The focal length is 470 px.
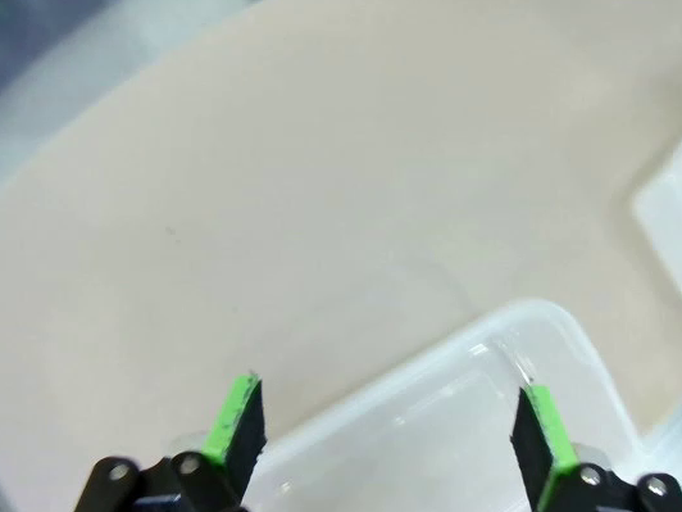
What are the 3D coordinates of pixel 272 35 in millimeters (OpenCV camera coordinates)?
(-69, -218, 423)

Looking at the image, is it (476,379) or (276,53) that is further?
(276,53)

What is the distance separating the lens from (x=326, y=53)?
0.42m

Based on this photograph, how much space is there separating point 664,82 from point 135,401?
0.65 meters

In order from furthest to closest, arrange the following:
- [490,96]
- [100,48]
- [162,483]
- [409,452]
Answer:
[100,48] → [490,96] → [409,452] → [162,483]

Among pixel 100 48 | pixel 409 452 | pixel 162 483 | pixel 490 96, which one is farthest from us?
pixel 100 48

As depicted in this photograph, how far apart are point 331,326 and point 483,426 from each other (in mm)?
157

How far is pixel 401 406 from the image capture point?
1.209 feet

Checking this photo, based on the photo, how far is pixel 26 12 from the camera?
4.366ft

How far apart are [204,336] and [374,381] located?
0.485ft

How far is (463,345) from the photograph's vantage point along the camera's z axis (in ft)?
1.24

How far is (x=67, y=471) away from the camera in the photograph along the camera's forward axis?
1.162 ft

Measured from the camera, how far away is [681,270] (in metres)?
0.38

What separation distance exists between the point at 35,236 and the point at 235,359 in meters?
0.24

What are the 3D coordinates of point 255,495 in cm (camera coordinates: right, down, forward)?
(-7.5, 20.2, 35.5)

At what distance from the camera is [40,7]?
1.34m

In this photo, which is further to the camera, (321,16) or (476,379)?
(321,16)

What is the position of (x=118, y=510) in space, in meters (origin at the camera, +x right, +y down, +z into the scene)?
(-0.048, 0.052, 0.080)

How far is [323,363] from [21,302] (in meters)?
0.30

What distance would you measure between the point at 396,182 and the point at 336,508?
11.23 inches

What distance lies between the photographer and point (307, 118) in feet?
1.34

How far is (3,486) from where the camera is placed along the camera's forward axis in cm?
34.7

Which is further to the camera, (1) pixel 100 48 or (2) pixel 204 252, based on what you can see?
(1) pixel 100 48
